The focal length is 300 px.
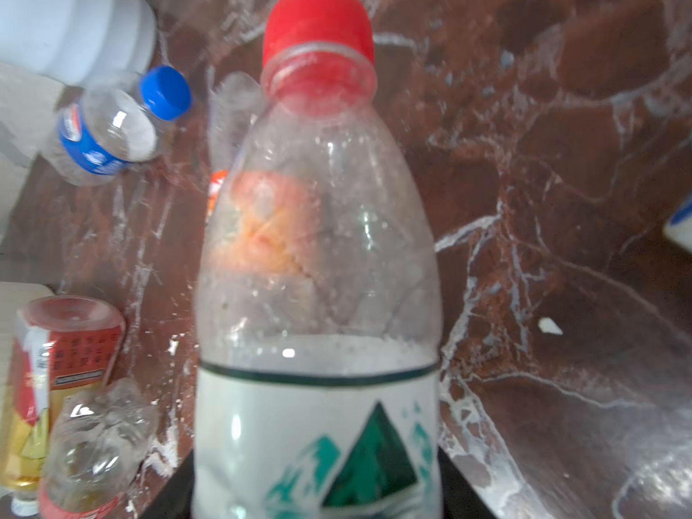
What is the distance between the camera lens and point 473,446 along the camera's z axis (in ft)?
0.449

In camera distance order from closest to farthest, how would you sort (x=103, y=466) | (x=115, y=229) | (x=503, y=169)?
(x=503, y=169) < (x=103, y=466) < (x=115, y=229)

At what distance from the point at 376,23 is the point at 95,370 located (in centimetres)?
31.9

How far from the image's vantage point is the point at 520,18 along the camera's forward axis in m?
0.143

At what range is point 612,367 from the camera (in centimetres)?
12.1

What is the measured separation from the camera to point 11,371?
21.5 cm

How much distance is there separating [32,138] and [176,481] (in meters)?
0.583

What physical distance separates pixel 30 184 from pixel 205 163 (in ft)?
1.285

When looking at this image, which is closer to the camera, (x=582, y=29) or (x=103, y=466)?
(x=582, y=29)

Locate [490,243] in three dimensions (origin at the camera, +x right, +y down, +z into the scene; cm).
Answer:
(6.2, -0.7, 14.1)

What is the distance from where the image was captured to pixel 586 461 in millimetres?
122

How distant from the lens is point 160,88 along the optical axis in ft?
0.629

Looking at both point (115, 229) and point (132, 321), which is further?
point (115, 229)

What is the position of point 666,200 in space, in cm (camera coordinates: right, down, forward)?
(11.0, -1.9, 11.9)

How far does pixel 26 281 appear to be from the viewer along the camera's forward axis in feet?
1.235

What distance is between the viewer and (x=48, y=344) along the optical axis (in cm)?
20.4

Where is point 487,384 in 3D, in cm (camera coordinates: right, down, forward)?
(5.9, 5.0, 13.7)

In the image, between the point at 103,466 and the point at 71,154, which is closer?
the point at 103,466

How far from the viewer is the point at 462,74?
152 millimetres

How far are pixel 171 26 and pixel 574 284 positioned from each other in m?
0.351

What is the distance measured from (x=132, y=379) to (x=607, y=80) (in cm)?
35.4

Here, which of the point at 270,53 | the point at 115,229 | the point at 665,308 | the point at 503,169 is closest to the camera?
the point at 270,53

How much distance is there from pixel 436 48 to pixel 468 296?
4.54 inches
